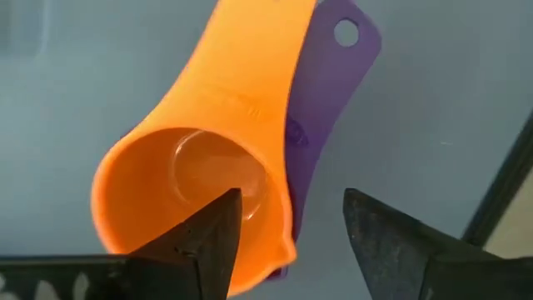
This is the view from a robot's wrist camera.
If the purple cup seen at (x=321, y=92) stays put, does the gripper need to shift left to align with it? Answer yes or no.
No.

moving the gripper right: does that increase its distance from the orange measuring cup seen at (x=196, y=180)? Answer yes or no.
Yes.

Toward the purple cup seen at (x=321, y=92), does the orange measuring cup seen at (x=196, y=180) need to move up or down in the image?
Up.

